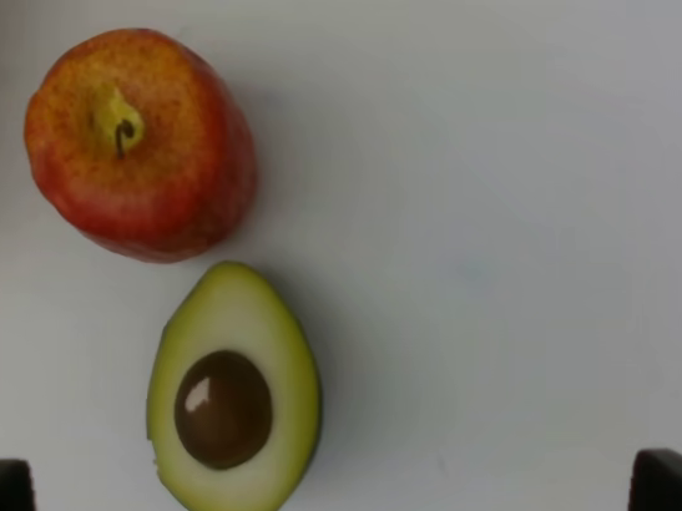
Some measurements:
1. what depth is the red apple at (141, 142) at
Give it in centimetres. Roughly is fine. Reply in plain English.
The range from the camera to the red apple at (141, 142) is 25 centimetres.
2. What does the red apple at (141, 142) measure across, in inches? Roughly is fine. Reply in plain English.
The red apple at (141, 142) has a width of 3 inches.
